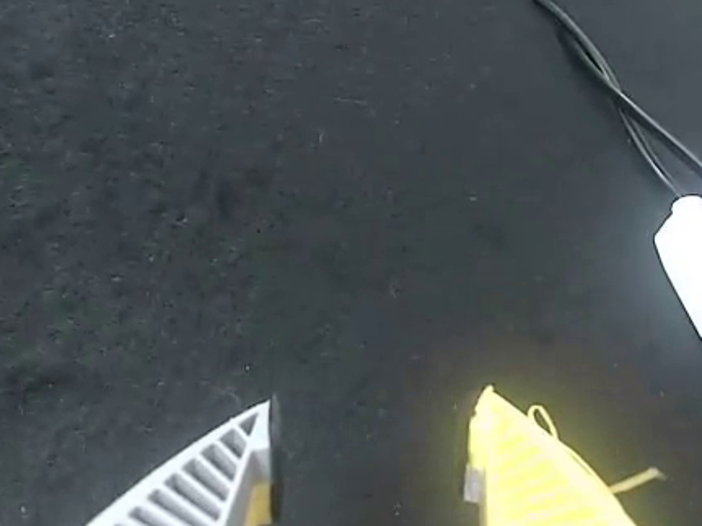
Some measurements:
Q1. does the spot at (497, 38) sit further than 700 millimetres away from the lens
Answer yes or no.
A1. No

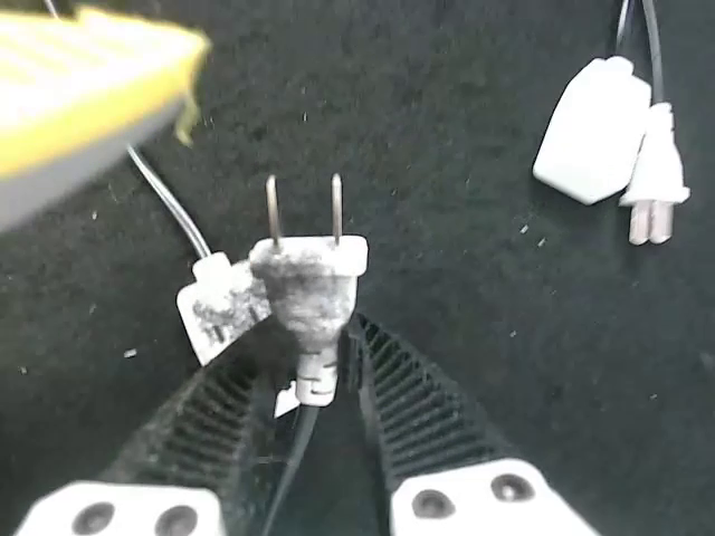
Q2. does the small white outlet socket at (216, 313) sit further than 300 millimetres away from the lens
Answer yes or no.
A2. No

